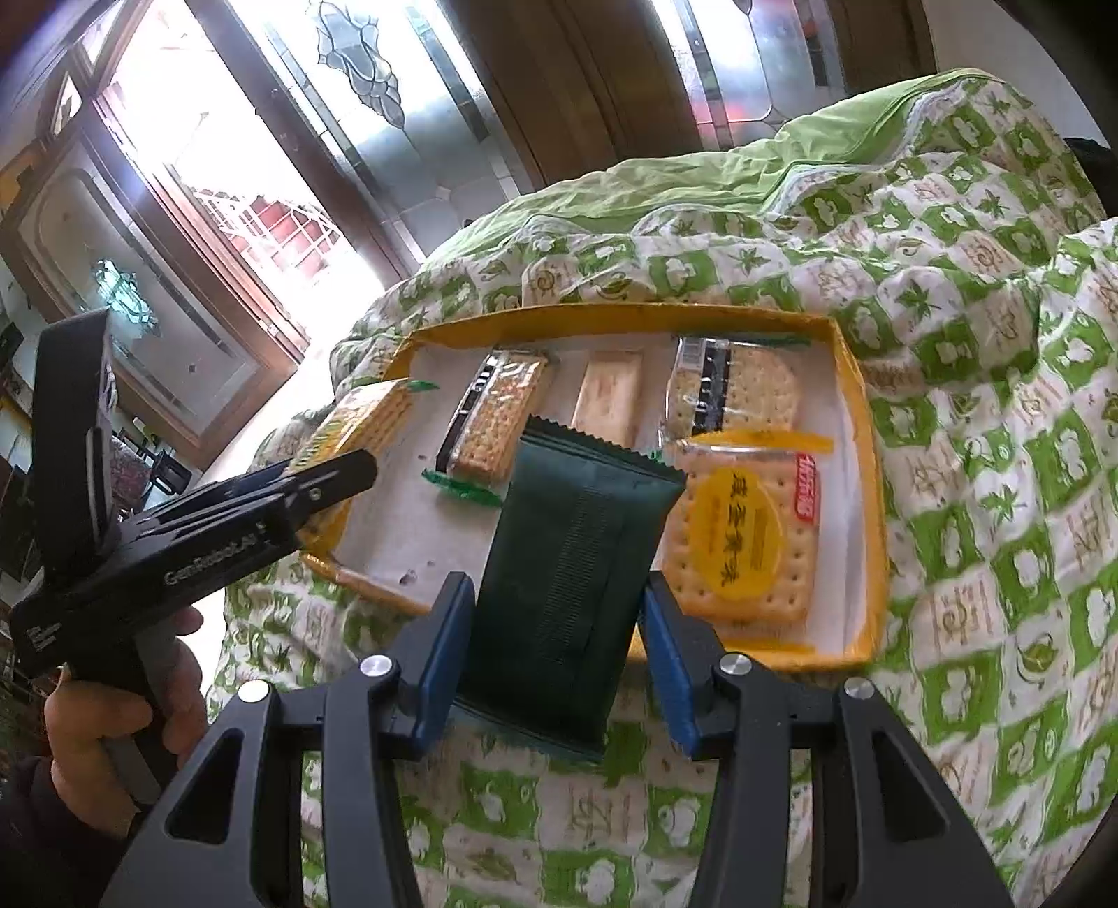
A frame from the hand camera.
width (the green packet at column 587, row 506): 4.4 centimeters
